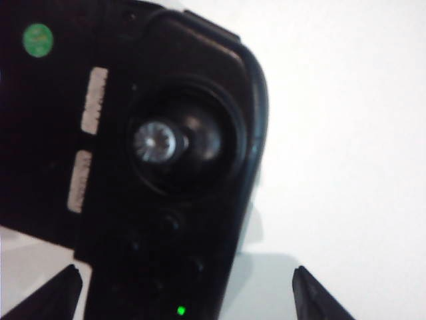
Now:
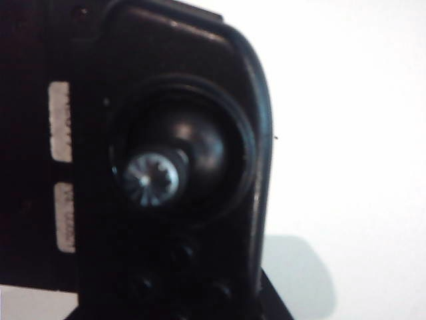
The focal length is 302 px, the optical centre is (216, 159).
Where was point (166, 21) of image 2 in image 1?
moved
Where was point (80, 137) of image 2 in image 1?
moved
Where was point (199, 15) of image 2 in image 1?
moved
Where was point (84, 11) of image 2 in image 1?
moved
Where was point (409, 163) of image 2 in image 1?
out of view
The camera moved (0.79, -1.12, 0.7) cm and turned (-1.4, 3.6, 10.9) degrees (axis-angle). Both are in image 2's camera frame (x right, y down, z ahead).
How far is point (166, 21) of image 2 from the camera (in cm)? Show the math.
Same point in image 1: it moved, so can't triangulate
Estimated depth ≈ 6.7 cm
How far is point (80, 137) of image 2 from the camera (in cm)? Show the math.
Same point in image 1: it moved, so can't triangulate
Estimated depth ≈ 7.1 cm
